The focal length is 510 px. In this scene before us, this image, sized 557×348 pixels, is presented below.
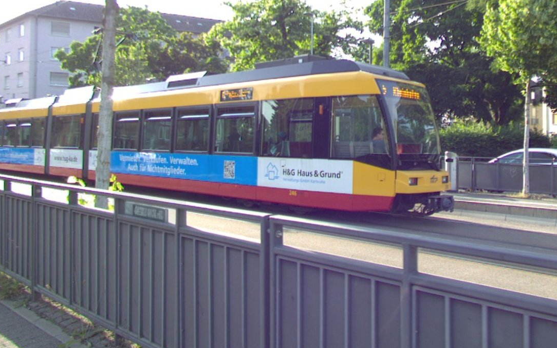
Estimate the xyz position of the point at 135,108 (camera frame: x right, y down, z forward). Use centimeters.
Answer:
(-429, -196, 1584)

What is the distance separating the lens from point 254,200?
38.9ft

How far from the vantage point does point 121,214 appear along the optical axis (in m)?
11.9

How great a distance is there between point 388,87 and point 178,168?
265 inches

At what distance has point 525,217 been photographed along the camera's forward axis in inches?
397

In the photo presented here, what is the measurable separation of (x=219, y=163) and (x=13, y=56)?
2414 inches

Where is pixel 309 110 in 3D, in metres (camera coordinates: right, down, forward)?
(0.84, -1.71, 13.90)

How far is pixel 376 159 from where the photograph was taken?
9659 millimetres

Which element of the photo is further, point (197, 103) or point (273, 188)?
point (197, 103)

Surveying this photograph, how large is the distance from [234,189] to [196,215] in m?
1.67

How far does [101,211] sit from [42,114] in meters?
10.8

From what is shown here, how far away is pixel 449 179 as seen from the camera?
32.5ft

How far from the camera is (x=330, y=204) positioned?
403 inches

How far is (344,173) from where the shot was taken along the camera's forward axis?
10020 millimetres

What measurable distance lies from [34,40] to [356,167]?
198ft

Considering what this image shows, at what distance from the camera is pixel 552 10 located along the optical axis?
10.7m

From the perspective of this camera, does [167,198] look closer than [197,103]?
No

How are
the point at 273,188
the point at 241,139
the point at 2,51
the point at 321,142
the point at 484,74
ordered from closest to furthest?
the point at 321,142 < the point at 273,188 < the point at 241,139 < the point at 484,74 < the point at 2,51

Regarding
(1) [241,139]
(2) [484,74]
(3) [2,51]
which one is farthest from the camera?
(3) [2,51]

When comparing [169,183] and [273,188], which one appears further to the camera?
[169,183]

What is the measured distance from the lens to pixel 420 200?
32.9ft

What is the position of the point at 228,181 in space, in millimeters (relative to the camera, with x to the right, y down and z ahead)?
(-1176, 157, 12497)

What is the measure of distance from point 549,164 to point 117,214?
446 inches
